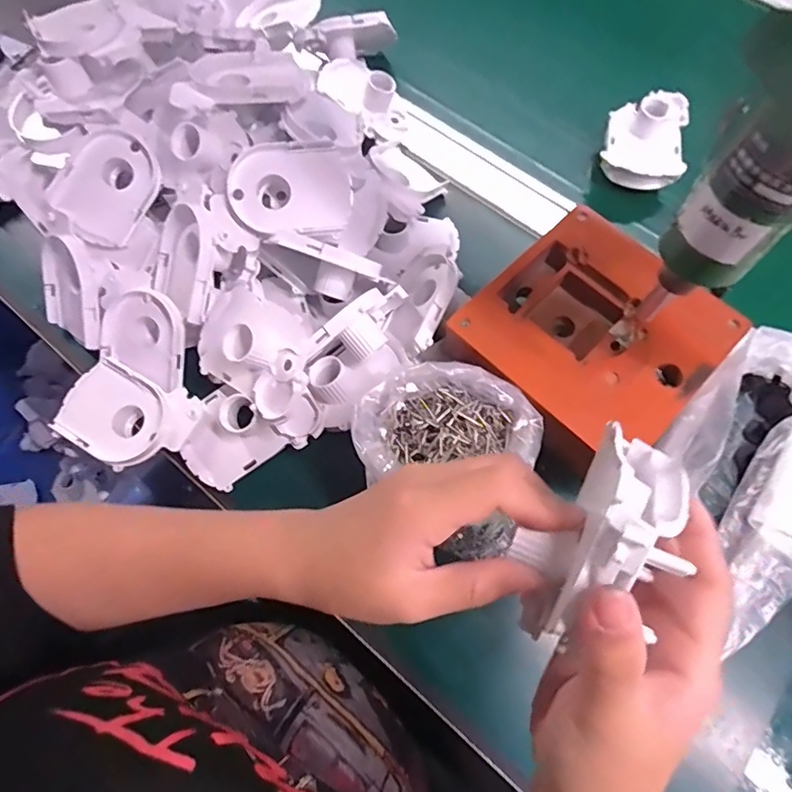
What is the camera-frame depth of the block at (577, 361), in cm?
37.9
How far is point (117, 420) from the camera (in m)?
0.38
